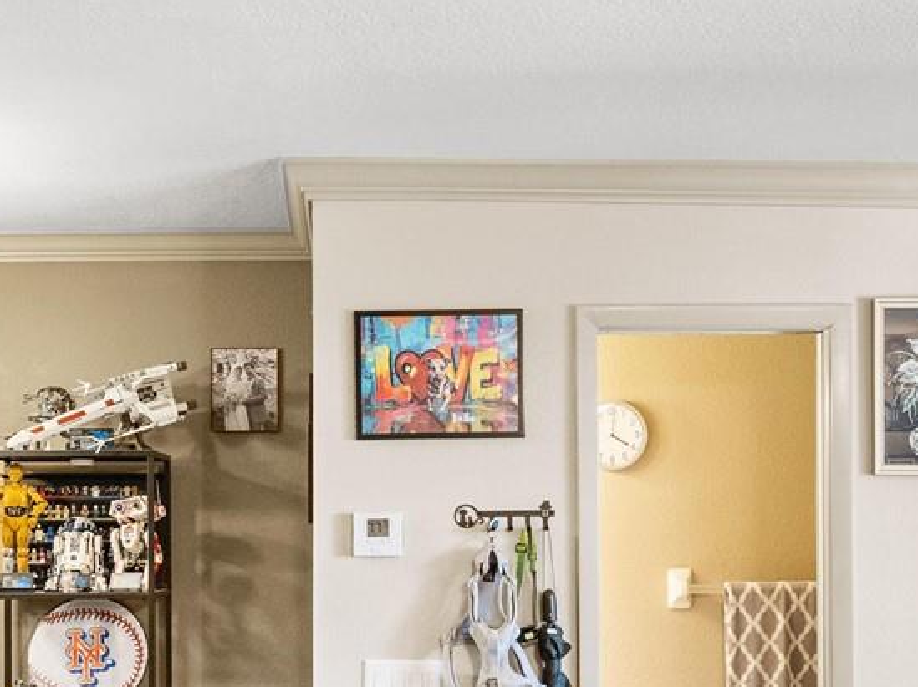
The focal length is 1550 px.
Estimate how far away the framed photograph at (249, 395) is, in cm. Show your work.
Edge pixels: (245, 347), (245, 433)
Real size ≈ 26.8 cm
Size in the image = 433 - 347 = 86 px
Distance = focal length * real size / size in the image = 1550 * 26.8 / 86 = 483.0 cm
